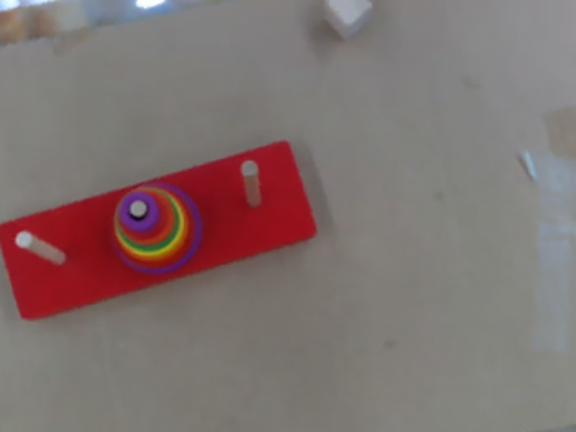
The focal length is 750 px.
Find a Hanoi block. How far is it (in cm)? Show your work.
Pixel: (247, 230)
Endpoints: (9, 274), (301, 188)
Size in the image = √((301 − 9)² + (274 − 188)²) = 304 px
True size ≈ 17.6 cm
Distance from the camera = focal length × true size / size in the image = 750 × 17.6 / 304 = 43.4 cm
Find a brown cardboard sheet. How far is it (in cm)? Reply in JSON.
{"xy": [335, 355], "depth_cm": 44.0}
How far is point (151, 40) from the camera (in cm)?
45.7
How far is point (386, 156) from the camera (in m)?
0.450
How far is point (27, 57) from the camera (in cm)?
45.6
